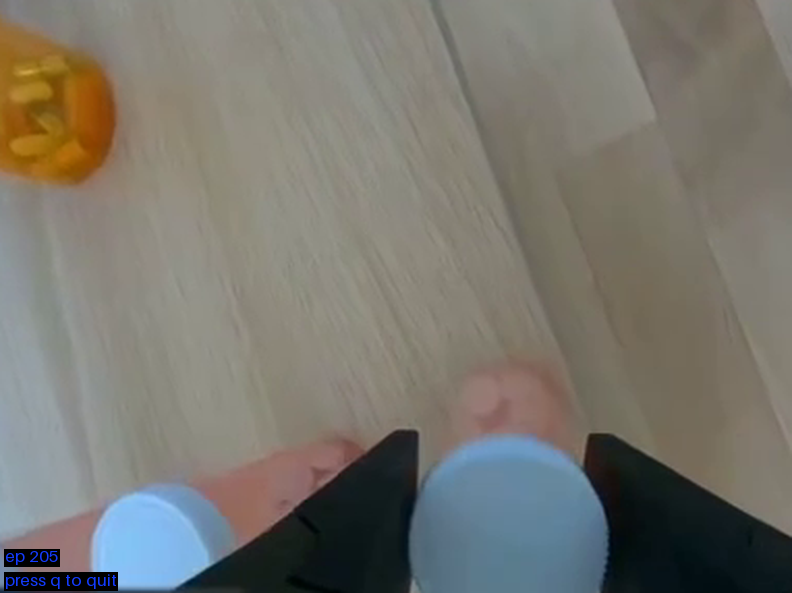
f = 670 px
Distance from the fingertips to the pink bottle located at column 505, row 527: 2 cm.
